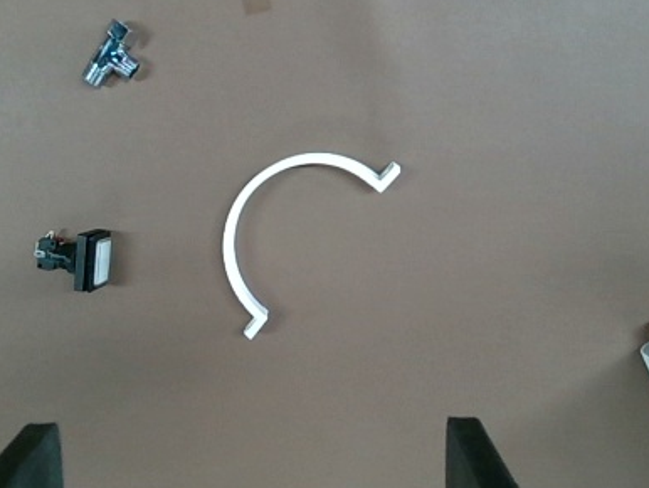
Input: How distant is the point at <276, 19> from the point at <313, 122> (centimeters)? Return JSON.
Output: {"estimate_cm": 9.4}
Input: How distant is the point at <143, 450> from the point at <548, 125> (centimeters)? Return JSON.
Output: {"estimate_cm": 46.9}
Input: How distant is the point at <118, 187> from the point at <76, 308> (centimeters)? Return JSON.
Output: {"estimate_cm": 11.8}
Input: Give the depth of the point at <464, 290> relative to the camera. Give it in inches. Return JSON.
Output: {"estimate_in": 23.4}
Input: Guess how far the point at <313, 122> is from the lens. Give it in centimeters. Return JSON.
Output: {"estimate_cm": 56.3}
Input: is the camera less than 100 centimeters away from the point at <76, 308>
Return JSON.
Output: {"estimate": true}
